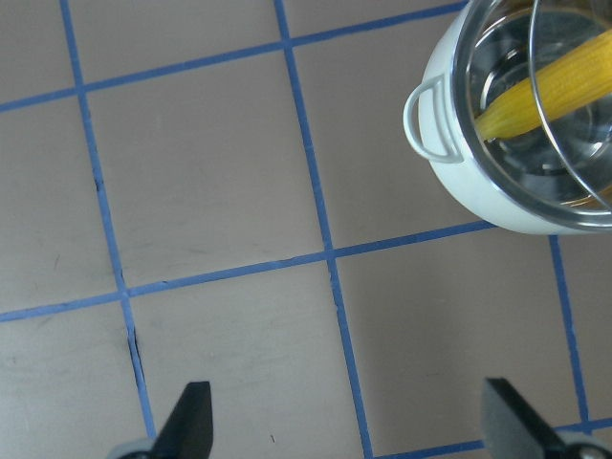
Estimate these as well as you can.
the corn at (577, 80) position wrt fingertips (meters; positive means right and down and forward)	(0.219, -0.163, 0.236)
